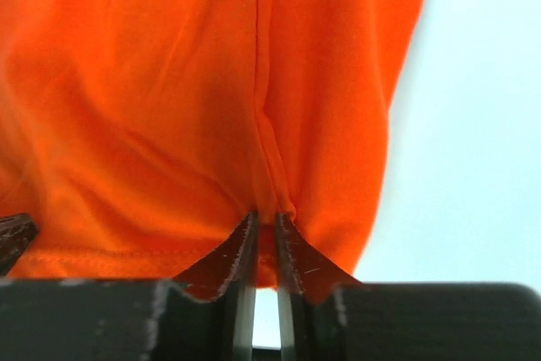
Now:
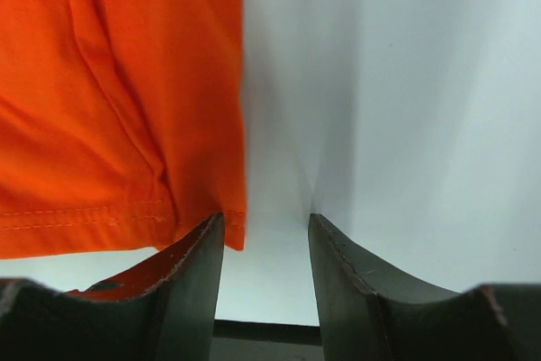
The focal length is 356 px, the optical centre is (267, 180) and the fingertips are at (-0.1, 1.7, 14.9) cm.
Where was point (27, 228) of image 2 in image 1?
[156, 268]
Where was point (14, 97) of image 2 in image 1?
[164, 142]
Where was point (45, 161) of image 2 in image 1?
[183, 204]
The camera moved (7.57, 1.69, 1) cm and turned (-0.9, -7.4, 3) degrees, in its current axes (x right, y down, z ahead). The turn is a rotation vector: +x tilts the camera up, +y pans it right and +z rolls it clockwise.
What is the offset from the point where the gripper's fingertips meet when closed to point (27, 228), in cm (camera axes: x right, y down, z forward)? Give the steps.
Same point in image 1: (156, 268)
Lens distortion: small
Corrected for the turn = (156, 268) rotated by (0.9, 7.4, -3) degrees = (209, 264)
Parallax in x = 209 - 27 = 182 px
Pixels from centre = 209 - 267 = -58 px
Depth = (focal length * move right - pixels from centre * move ahead) / parallax = (356 * 7.57 - (-58) * 1) / 182 = (2694.92 - (-58)) / 182 = 2752.92 / 182 = 15.1 cm
Right of the camera = (x - centre x) * depth / focal length = (27 - 267) * 15.1 / 356 = -10.2 cm
Down from the camera = (y - centre y) * depth / focal length = (228 - 180) * 15.1 / 356 = 2.0 cm
Offset = (right, down, depth) - fingertips = (-10.2, 2.0, 15.1) - (-0.1, 1.7, 14.9) = (-10.1, 0.3, 0.2) cm
Between the fingers? no
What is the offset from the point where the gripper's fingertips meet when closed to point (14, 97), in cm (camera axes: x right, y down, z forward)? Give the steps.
Same point in image 1: (164, 142)
Lens distortion: small
Corrected for the turn = (164, 142) rotated by (0.9, 7.4, -3) degrees = (210, 142)
Parallax in x = 210 - 14 = 196 px
Pixels from centre = 210 - 267 = -57 px
Depth = (focal length * move right - pixels from centre * move ahead) / parallax = (356 * 7.57 - (-57) * 1) / 196 = (2694.92 - (-57)) / 196 = 2751.92 / 196 = 14.0 cm
Right of the camera = (x - centre x) * depth / focal length = (14 - 267) * 14.0 / 356 = -9.9 cm
Down from the camera = (y - centre y) * depth / focal length = (97 - 180) * 14.0 / 356 = -3.3 cm
Offset = (right, down, depth) - fingertips = (-9.9, -3.3, 14.0) - (-0.1, 1.7, 14.9) = (-9.8, -5.0, -0.9) cm
Between the fingers? no
